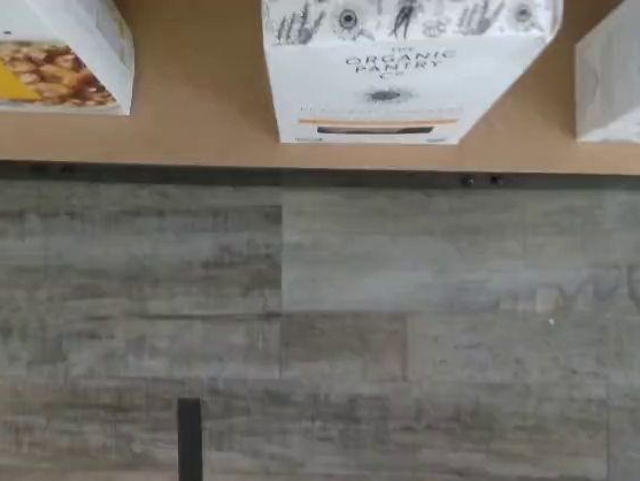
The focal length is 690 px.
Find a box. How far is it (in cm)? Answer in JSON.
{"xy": [393, 71], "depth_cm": 32.2}
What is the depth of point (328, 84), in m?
0.338
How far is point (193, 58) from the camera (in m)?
0.473
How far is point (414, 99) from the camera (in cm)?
36.5
